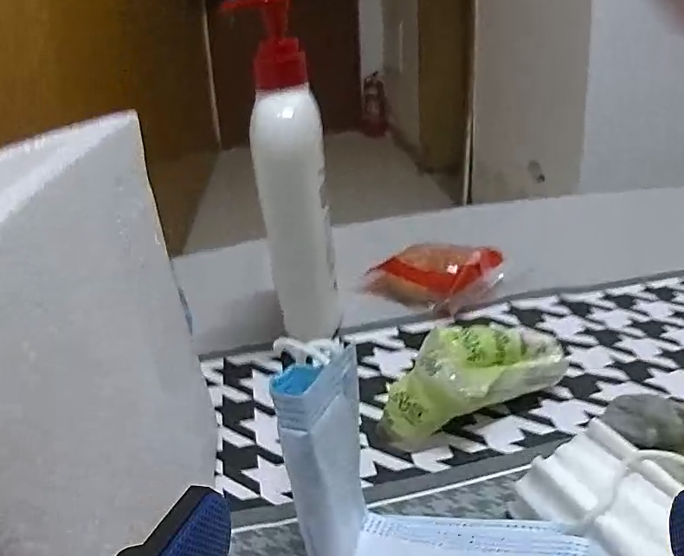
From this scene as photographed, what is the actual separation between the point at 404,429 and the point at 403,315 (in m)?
0.11

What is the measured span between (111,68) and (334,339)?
1.57 meters

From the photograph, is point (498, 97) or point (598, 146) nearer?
point (598, 146)

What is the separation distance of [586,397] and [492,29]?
1.78m

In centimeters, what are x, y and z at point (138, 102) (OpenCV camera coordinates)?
(-77.6, -65.1, 181.1)

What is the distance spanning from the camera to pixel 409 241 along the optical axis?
431 mm

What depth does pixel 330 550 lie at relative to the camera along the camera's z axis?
0.17m

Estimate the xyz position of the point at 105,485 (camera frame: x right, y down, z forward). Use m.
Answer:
(-0.068, 0.054, 0.129)

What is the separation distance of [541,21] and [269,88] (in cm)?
138.4

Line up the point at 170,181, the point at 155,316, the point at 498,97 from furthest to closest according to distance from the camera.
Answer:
the point at 170,181 → the point at 498,97 → the point at 155,316

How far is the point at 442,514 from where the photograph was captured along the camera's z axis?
0.20 metres

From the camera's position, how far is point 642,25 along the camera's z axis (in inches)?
43.19

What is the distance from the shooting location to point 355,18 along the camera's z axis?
3443 millimetres

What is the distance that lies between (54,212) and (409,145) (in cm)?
312.7

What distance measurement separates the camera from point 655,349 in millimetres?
277

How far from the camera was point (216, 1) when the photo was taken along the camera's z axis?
3272 millimetres

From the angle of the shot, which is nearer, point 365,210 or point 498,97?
point 498,97

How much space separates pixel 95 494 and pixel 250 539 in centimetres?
10.5

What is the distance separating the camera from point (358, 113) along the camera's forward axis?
3784 mm

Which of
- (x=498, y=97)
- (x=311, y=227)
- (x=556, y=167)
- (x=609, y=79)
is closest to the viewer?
(x=311, y=227)

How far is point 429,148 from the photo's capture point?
2838 mm

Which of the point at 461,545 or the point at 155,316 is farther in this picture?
the point at 155,316

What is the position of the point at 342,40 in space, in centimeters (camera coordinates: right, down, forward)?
(-5.8, -167.5, 351.4)
